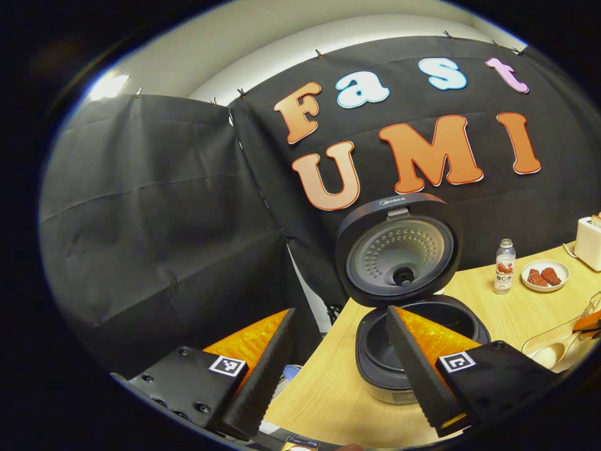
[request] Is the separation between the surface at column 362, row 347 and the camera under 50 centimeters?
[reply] Yes.
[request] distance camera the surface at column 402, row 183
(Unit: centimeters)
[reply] 68.9 centimeters.
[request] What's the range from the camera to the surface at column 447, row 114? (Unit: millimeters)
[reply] 490 millimeters.
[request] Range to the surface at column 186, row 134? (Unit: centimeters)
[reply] 77.5 centimeters.
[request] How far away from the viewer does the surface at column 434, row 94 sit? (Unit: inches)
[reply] 19.4 inches.
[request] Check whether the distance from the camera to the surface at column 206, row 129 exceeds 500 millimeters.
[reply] Yes.
